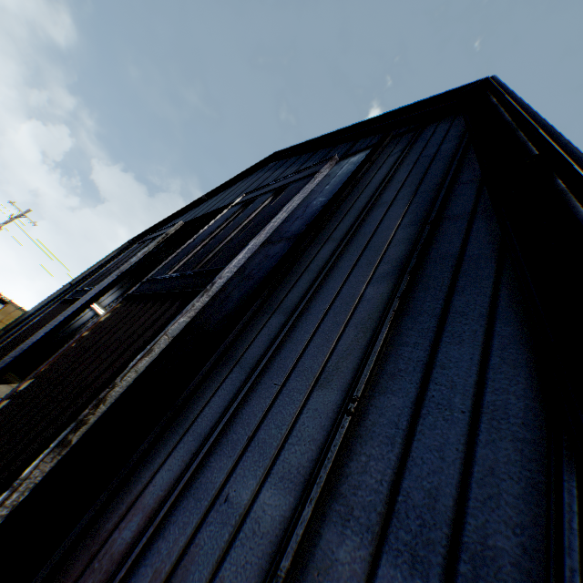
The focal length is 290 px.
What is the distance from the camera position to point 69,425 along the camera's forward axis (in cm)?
423

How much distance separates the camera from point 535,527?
4.58ft

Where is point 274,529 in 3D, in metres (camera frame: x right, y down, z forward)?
(-0.11, 1.61, 1.96)

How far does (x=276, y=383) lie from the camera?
9.89ft

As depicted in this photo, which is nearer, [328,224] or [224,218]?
[328,224]

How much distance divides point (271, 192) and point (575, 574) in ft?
32.2

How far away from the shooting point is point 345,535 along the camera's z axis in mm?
1745

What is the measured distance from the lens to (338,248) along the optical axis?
4.64 m

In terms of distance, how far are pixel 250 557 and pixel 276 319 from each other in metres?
2.46

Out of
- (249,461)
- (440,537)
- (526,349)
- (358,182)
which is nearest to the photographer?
(440,537)

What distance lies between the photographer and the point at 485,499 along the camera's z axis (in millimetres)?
1558

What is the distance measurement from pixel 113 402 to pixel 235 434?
276cm

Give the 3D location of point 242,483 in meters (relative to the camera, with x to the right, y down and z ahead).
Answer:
(-0.39, 1.54, 2.35)

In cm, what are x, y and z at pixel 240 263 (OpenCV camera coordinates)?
(-108, -59, 623)

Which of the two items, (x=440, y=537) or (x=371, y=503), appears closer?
(x=440, y=537)

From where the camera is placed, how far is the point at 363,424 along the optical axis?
221 centimetres

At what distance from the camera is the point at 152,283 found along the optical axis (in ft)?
27.5

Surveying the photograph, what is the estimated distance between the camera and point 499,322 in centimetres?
229

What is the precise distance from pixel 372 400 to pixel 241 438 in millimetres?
1263

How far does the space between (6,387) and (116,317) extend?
1066 cm

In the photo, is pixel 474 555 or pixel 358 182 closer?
pixel 474 555

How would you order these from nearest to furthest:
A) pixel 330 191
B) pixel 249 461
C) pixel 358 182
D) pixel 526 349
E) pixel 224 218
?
pixel 526 349 < pixel 249 461 < pixel 358 182 < pixel 330 191 < pixel 224 218

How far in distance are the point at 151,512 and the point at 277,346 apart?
1907mm
